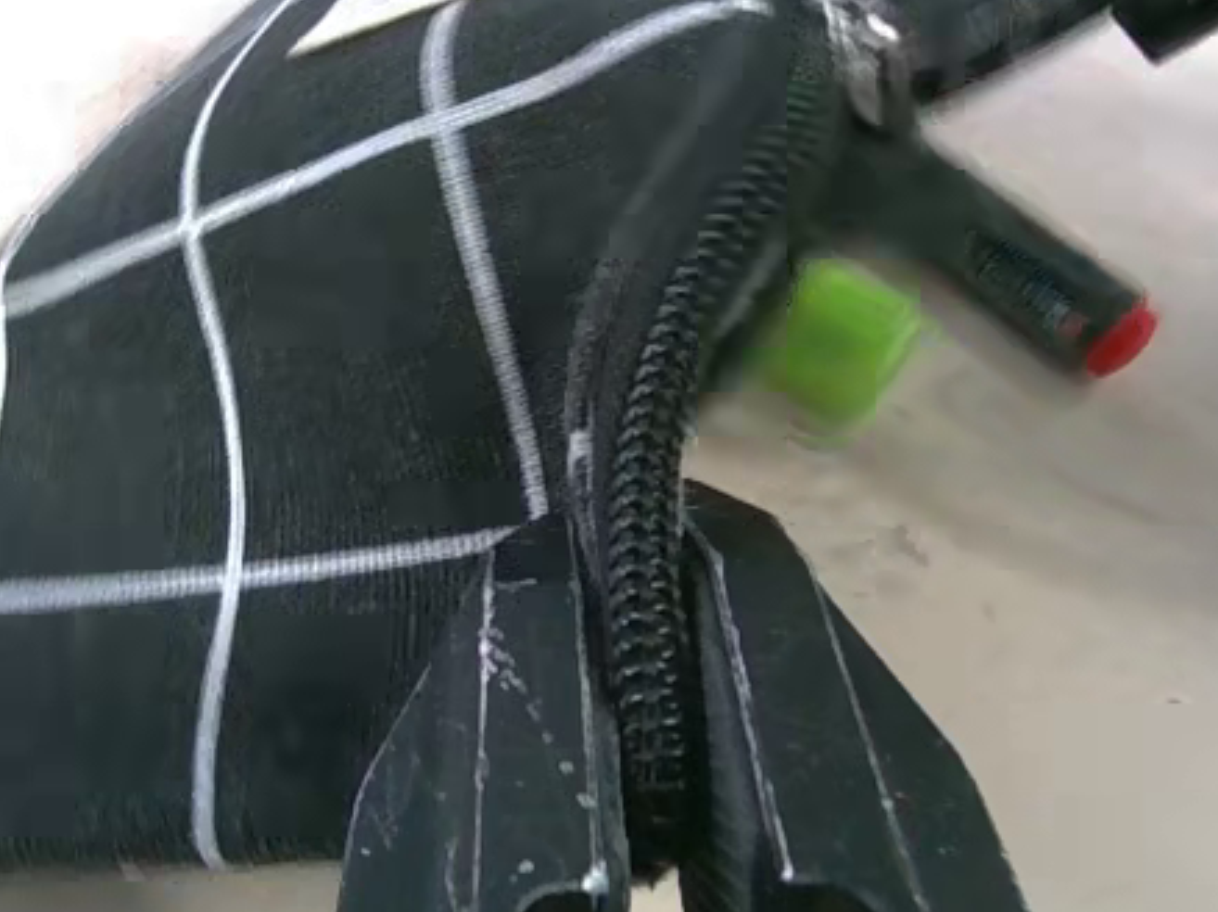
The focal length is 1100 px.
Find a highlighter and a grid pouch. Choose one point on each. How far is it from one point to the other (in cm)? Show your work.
Highlighter: at (846, 337), depth ≈ 18.1 cm
Grid pouch: at (273, 343), depth ≈ 12.5 cm
Difference across the image ≈ 8.2 cm
Depth difference = 18.1 - 12.5 = 5.6 cm
Total distance = sqrt(difference across the image^2 + depth difference^2) = sqrt(8.2^2 + 5.6^2) = 9.9 cm
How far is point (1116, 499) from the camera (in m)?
0.188
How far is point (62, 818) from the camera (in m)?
0.116
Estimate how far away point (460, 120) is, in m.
0.119
